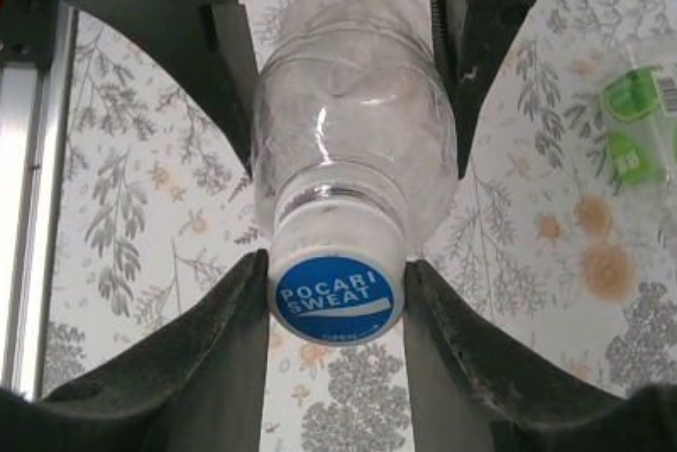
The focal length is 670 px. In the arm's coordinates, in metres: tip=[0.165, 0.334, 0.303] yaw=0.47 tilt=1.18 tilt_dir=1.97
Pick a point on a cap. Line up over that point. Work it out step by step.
Cap: pixel (335, 290)
Where the gripper would land: (337, 272)
Offset right in the picture ≈ -0.002 m
Offset up in the picture ≈ -0.006 m
Picture right, in the arm's axes = (cos(yaw), sin(yaw)) = (cos(0.47), sin(0.47)) = (0.892, 0.453)
Picture up, in the arm's axes = (-sin(yaw), cos(yaw)) = (-0.453, 0.892)
Move = offset right * picture right + offset up * picture up = -0.002 * (0.892, 0.453) + (-0.006) * (-0.453, 0.892) = (0.001, -0.006) m
Target = tip + move = (0.165, 0.334) + (0.001, -0.006) = (0.166, 0.328) m
Distance to move = sqrt(0.001^2 + (-0.006)^2) = 0.006 m
Lined up to begin with (within 0.02 m)? 0.006 < 0.02, so yes
